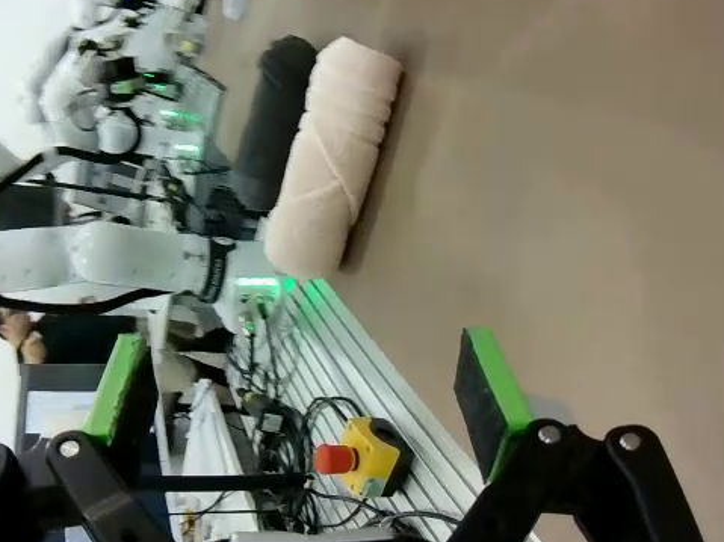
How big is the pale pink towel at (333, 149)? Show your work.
Physical size ≈ 21.3 cm
Edge pixels: (296, 275), (365, 46)
Apparent size = √((365 - 296)² + (275 - 46)²) = 239 px
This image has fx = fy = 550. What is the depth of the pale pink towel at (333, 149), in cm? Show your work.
Depth = focal length × physical size / apparent size = 550 × 21.3 / 239 = 49.0 cm
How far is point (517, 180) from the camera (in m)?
0.335
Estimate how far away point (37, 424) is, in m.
1.093
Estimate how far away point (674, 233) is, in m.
0.226
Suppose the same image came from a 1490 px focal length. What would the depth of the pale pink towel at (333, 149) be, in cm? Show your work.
Depth = focal length × physical size / apparent size = 1490 × 21.3 / 239 = 132.8 cm
